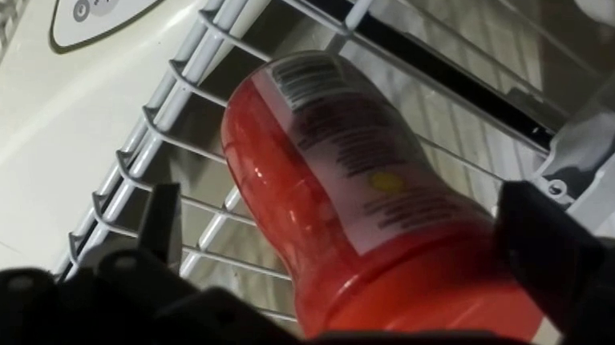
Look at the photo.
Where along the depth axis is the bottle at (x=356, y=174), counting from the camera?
17.6 cm

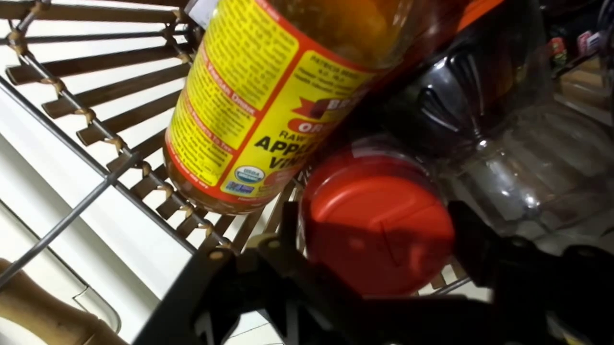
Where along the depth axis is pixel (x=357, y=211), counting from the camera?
14.1 cm

